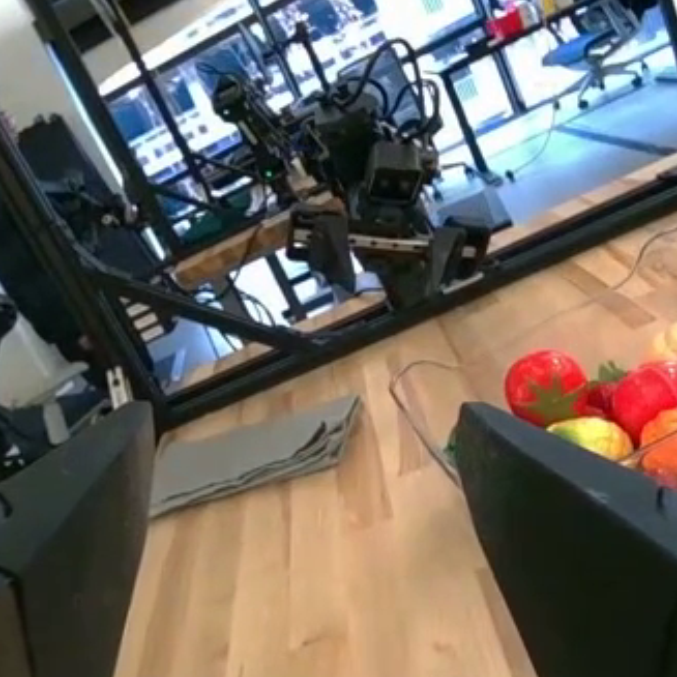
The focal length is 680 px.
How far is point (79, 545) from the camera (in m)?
0.070
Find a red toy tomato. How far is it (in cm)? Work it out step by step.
Location: (545, 377)
Edges: (506, 398), (584, 377)
Size in pixels = √((584 − 506)² + (398 − 377)²) = 81 px
Actual size ≈ 5.4 cm
Depth = focal length × actual size ÷ size in pixels = 680 × 5.4 ÷ 81 = 45.3 cm
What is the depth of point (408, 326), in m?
0.828
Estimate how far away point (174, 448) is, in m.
0.805
